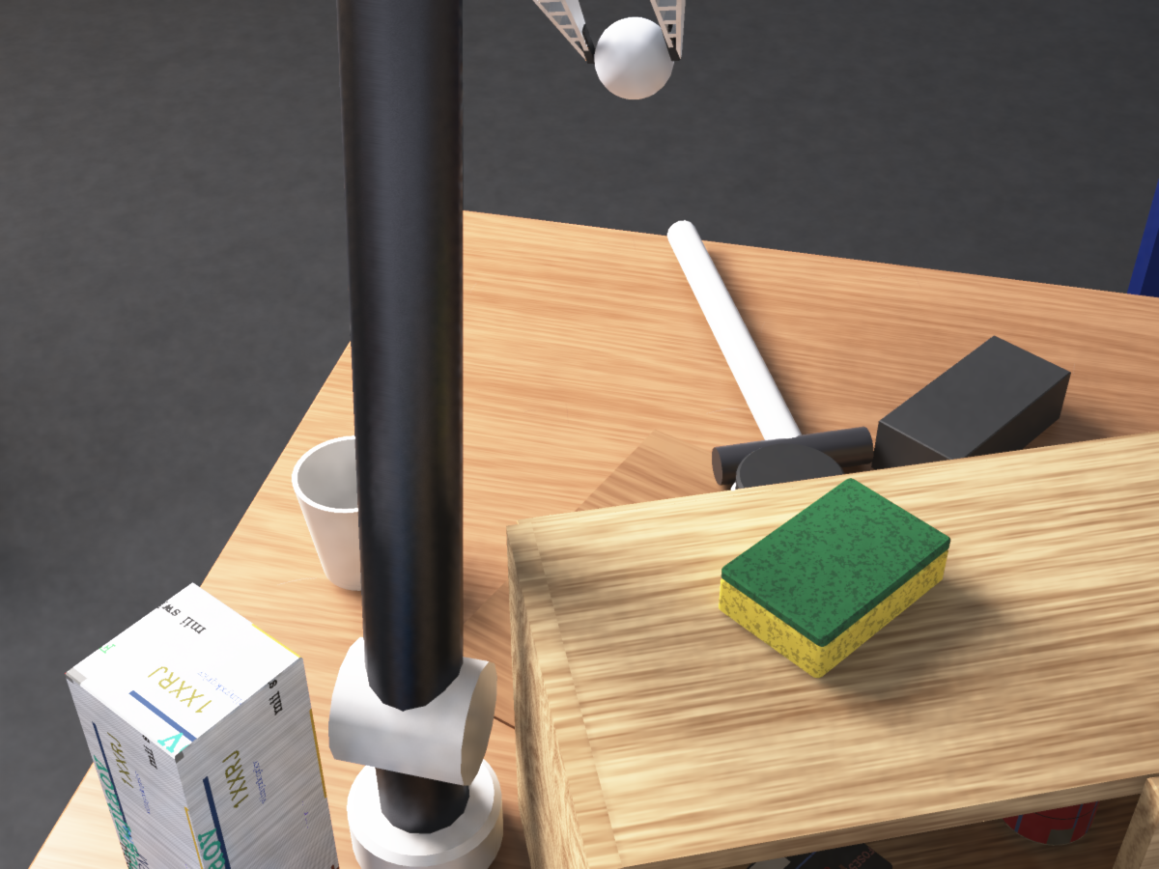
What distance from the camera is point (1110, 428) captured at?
1102 mm

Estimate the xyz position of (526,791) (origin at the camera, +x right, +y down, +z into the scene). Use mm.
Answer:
(-27, 185, 775)

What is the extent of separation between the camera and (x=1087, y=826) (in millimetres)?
798

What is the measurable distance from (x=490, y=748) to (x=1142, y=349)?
63.2cm

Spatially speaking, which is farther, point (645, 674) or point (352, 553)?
point (352, 553)

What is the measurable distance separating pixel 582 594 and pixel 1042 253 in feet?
7.051

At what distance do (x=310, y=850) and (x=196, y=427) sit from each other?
1.605m

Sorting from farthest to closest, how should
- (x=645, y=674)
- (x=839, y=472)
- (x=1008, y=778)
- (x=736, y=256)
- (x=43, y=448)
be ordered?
(x=43, y=448)
(x=736, y=256)
(x=839, y=472)
(x=645, y=674)
(x=1008, y=778)

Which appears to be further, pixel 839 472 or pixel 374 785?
pixel 839 472

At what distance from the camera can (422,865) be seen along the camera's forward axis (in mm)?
776

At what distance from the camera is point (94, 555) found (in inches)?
80.27

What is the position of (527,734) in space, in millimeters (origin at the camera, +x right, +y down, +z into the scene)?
(-25, 146, 730)

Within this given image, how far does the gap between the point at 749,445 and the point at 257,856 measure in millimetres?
479

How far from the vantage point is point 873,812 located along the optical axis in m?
0.579

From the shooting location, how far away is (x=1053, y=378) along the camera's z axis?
3.532 ft

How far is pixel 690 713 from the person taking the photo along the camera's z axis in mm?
617

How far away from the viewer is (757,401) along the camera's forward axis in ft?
3.569

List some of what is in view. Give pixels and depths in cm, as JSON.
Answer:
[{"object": "hammer", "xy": [752, 371], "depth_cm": 111.0}, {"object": "ball", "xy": [633, 59], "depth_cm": 104.2}]
